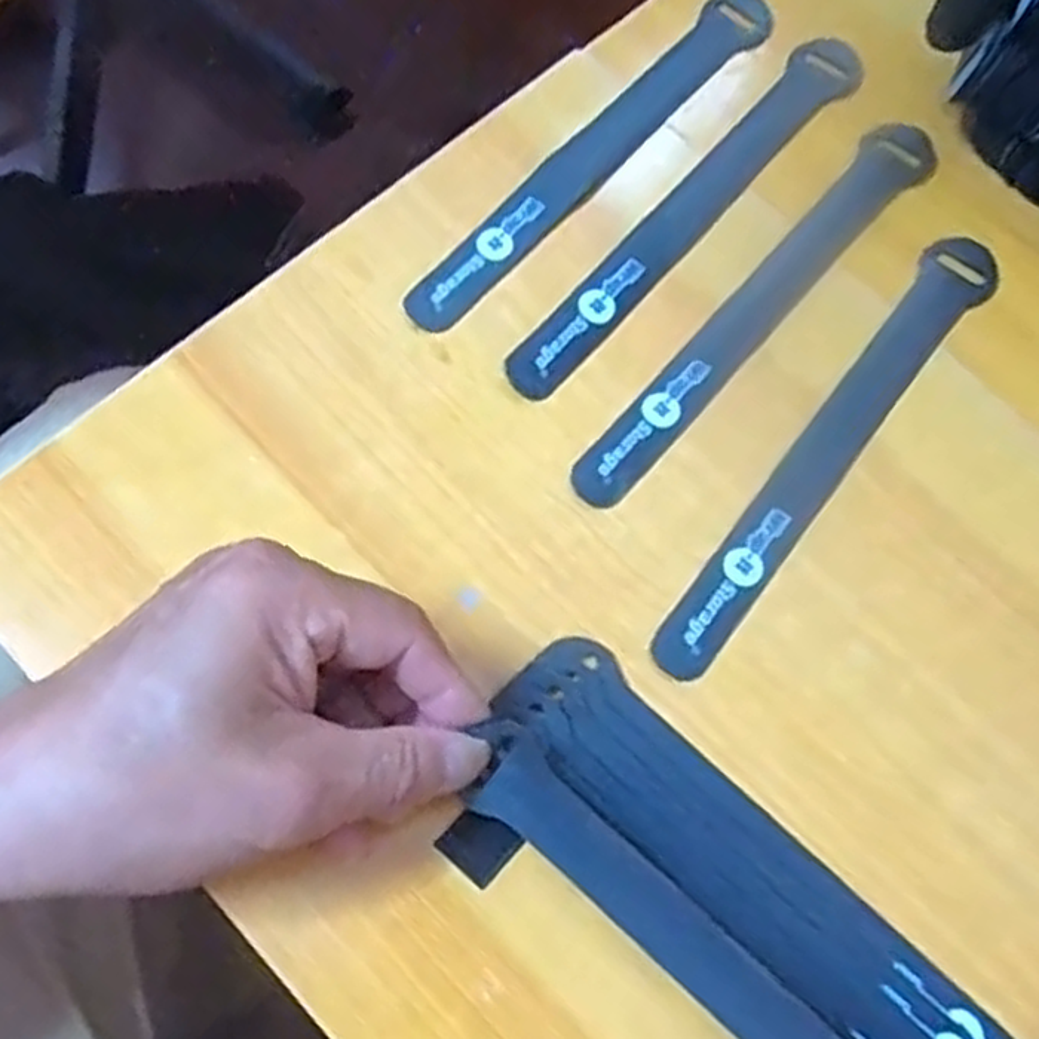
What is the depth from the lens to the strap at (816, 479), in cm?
34.9
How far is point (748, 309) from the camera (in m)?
0.365
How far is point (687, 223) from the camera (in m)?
0.373
